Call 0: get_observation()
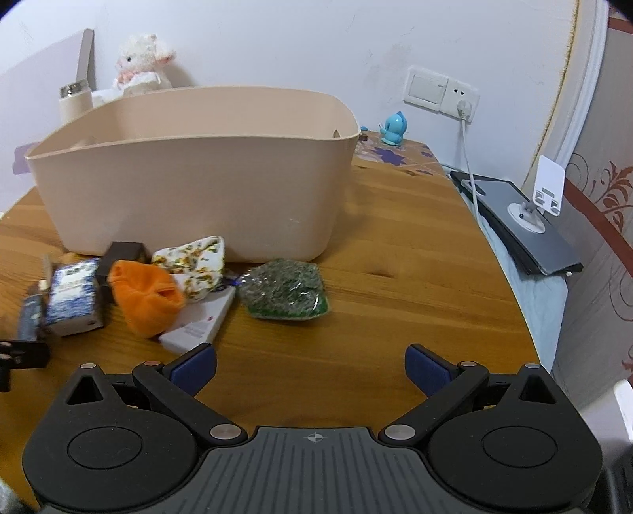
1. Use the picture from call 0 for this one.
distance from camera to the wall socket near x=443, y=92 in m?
about 0.515 metres
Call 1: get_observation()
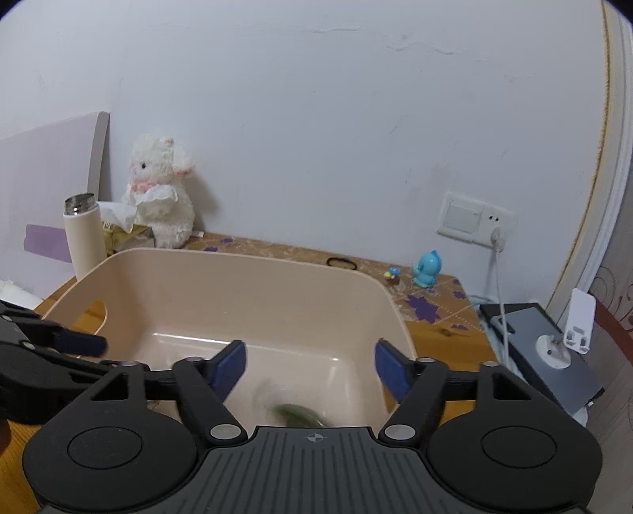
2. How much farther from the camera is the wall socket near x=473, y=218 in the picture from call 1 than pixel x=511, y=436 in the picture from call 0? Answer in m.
0.499 metres
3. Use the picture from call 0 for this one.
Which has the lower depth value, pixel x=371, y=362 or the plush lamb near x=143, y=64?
pixel x=371, y=362
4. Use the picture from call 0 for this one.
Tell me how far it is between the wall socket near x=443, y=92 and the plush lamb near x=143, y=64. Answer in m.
about 0.644 metres
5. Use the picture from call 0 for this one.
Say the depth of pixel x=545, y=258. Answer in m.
about 0.421 metres
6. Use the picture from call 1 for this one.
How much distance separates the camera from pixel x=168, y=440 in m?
about 0.050 metres
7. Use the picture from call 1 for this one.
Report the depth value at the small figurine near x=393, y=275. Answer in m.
about 0.538 metres
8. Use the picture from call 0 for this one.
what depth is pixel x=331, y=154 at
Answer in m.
about 0.176 metres
